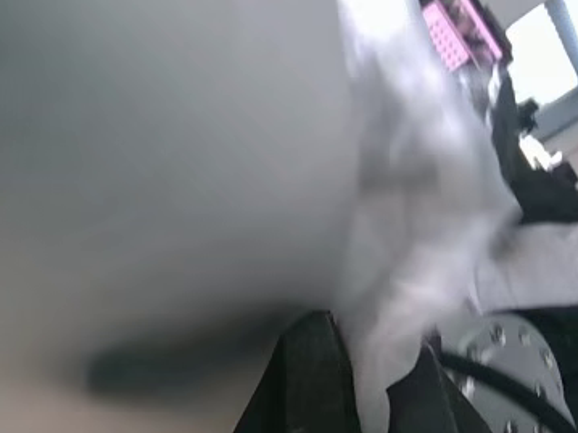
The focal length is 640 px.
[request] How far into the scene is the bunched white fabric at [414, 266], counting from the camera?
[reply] approx. 8.2 centimeters
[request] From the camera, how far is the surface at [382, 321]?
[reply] approx. 7.5 centimeters
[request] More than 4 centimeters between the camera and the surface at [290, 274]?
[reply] yep
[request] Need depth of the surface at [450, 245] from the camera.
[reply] approx. 8.4 centimeters
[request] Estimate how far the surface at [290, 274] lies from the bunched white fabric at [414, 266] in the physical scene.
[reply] approx. 1.6 centimeters
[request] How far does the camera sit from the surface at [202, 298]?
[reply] approx. 8.2 centimeters
